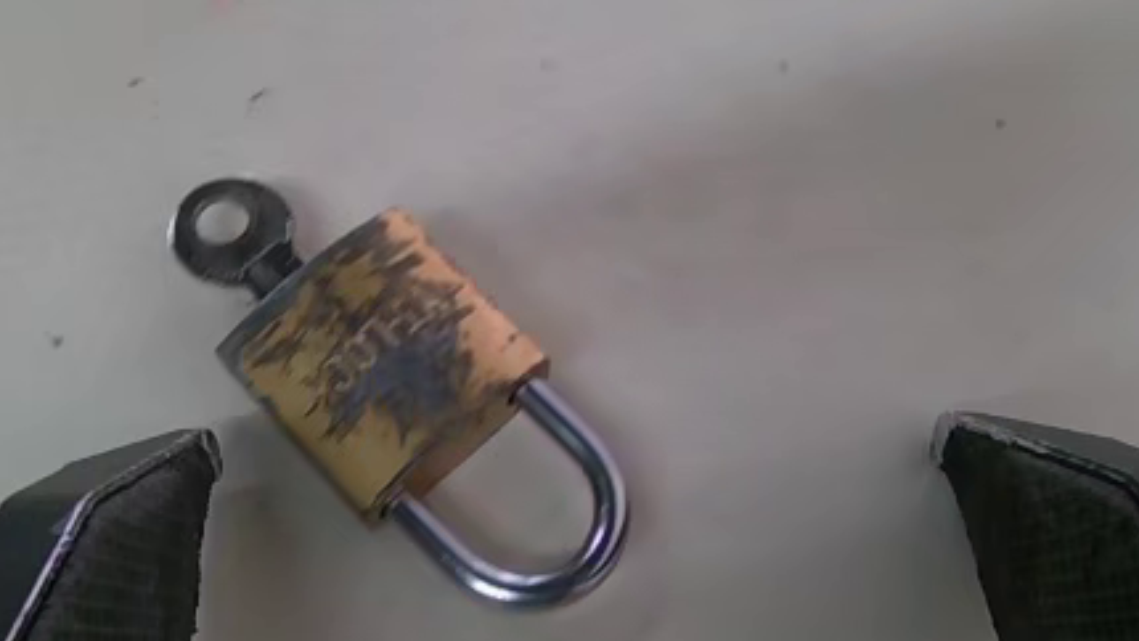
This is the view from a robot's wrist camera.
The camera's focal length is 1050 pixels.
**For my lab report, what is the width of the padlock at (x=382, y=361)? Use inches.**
Around 0.9 inches, I'd say.

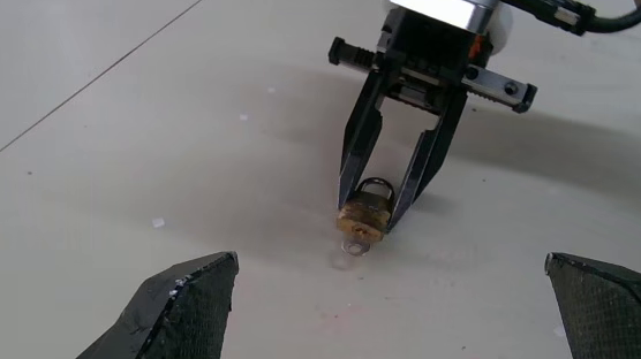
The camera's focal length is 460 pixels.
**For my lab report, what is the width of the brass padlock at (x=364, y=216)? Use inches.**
Around 0.9 inches, I'd say.

